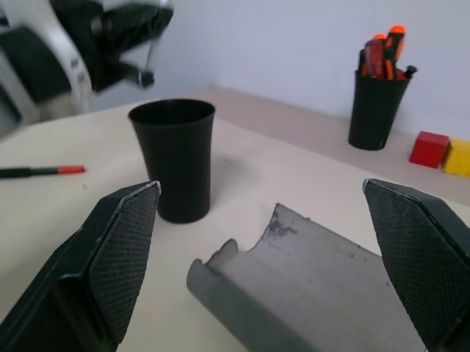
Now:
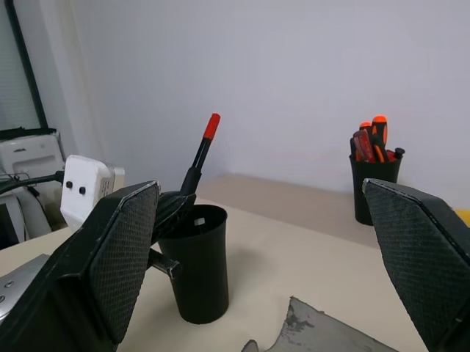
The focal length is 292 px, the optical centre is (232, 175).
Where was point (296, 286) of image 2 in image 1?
[280, 195]
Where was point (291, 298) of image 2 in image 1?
[277, 204]
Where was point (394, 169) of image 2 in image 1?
[400, 90]
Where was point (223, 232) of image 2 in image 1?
[209, 128]
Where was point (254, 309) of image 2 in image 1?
[236, 214]
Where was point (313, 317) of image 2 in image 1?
[298, 224]
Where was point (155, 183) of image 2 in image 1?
on the gripper
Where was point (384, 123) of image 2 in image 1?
[401, 35]
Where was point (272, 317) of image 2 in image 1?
[254, 222]
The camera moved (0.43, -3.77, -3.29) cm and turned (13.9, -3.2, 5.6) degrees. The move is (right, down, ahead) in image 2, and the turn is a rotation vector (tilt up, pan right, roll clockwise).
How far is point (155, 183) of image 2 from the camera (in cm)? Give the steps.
Match in image 1: it moves with the camera, so can't triangulate
Estimated depth ≈ 9.6 cm
